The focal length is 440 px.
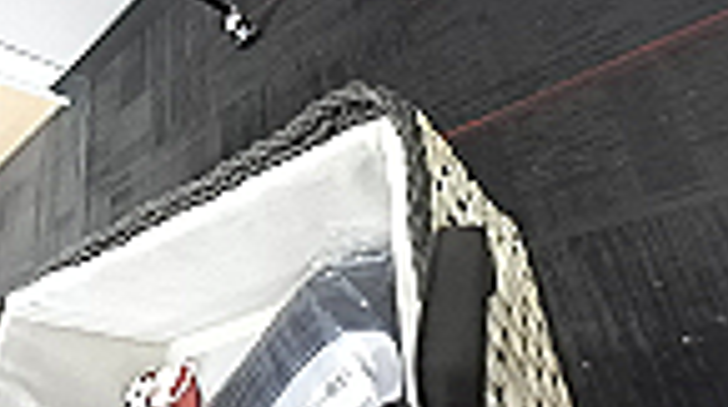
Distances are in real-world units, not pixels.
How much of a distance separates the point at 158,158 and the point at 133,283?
1213 millimetres

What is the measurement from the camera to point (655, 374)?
58.4 cm

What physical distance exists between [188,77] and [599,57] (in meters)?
1.198

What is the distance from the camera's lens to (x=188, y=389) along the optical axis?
1.264 ft

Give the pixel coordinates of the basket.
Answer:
(499, 303)

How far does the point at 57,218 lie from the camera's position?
5.919 feet

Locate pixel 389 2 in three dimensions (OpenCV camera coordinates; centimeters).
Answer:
(5.6, -44.8, 98.3)

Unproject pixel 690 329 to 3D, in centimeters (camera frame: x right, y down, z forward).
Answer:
(42.4, 16.3, 57.3)

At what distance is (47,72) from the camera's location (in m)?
1.792

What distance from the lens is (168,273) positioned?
33.4cm

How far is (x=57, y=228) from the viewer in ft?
5.849

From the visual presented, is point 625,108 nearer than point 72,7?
Yes

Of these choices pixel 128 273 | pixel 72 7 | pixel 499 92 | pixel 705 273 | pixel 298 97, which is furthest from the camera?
pixel 72 7

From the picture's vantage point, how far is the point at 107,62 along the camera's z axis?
5.891 feet

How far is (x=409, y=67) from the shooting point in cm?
91.5

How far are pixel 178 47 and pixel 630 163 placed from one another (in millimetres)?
1410

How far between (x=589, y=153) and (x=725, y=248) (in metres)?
0.213

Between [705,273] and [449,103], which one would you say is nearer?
[705,273]
